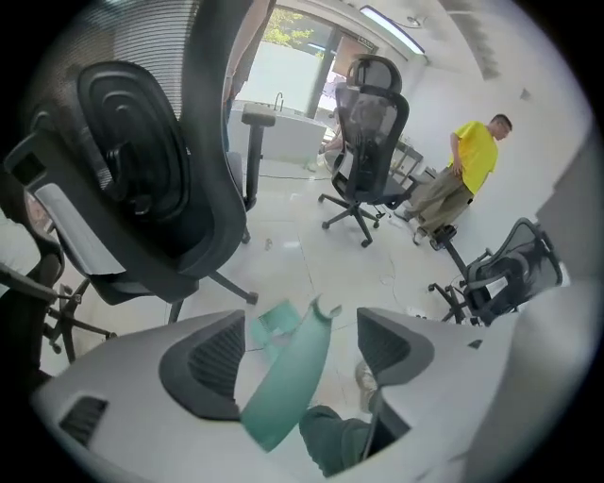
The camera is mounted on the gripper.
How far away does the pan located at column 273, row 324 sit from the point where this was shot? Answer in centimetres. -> 94.8 cm
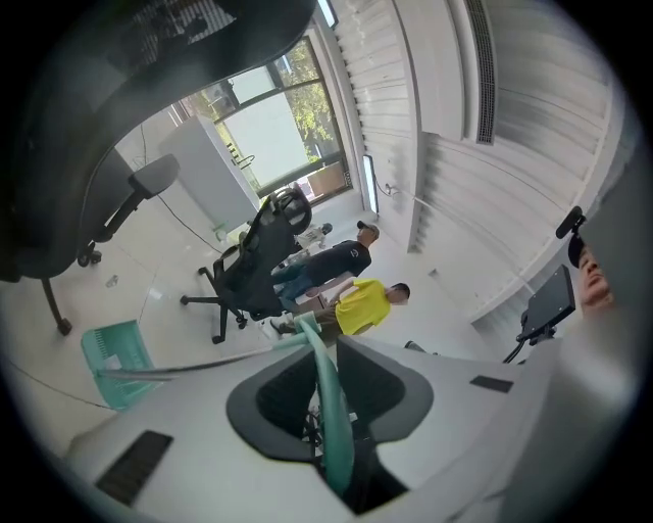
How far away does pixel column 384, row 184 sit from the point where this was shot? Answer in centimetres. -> 438.7 cm
